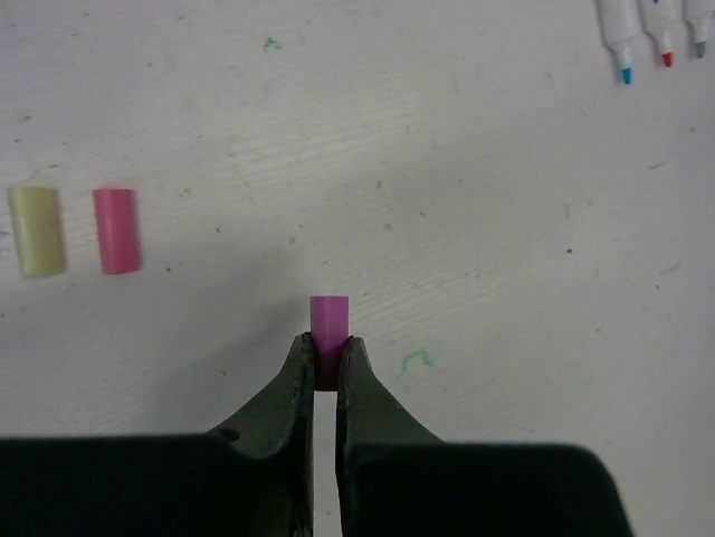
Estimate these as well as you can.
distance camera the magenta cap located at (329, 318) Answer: 13.3 cm
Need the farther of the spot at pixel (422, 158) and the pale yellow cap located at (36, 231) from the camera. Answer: the spot at pixel (422, 158)
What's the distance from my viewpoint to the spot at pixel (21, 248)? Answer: 14.8 cm
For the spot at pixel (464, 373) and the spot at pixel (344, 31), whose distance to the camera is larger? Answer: the spot at pixel (464, 373)
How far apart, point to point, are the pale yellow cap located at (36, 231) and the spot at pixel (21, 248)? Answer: 0.8 cm
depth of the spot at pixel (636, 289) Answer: 23.8 cm
